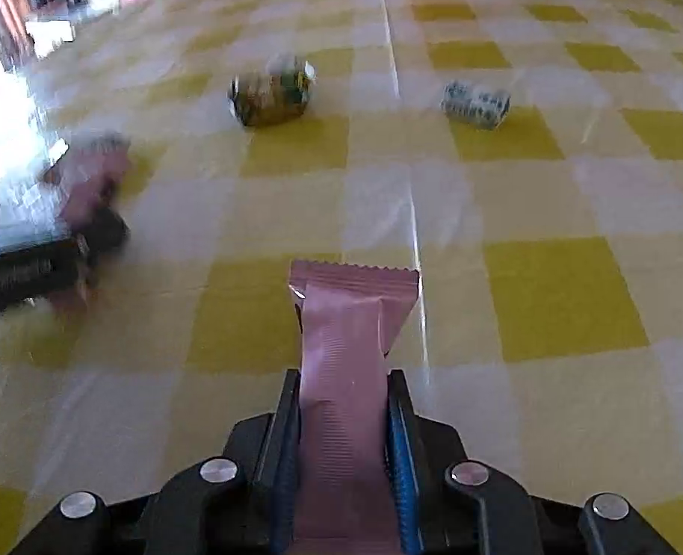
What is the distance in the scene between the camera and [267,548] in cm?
6.3

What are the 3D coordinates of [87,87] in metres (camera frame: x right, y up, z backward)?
(-0.262, 0.195, -0.392)

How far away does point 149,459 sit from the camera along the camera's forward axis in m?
0.137

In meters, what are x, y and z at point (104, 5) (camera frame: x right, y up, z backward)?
(-1.652, 1.888, -2.484)

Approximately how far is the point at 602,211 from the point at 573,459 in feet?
0.383

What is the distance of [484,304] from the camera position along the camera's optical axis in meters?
0.161

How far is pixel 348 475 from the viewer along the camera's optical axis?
9.4 cm

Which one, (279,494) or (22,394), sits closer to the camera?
(279,494)

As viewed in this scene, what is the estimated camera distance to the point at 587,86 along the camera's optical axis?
25.7 centimetres

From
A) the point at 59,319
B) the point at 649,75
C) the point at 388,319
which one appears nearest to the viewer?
the point at 388,319

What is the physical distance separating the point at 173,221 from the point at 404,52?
0.215 meters

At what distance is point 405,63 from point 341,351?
256 mm

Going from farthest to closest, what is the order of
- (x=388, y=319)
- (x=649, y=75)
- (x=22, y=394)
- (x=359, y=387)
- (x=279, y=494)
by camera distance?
(x=649, y=75) > (x=22, y=394) > (x=388, y=319) > (x=359, y=387) > (x=279, y=494)

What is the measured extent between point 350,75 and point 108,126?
18.8 centimetres

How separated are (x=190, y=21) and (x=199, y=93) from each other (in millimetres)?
253

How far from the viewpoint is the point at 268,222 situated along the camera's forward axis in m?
0.205

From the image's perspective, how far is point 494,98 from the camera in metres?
0.228

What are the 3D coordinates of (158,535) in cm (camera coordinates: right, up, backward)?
(-2.8, -3.9, -5.8)

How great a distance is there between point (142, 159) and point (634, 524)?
29.4cm

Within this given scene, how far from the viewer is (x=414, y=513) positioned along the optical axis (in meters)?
0.069

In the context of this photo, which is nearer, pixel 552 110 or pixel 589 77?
pixel 552 110

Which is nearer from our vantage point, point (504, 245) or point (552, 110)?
point (504, 245)

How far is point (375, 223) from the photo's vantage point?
0.640 feet
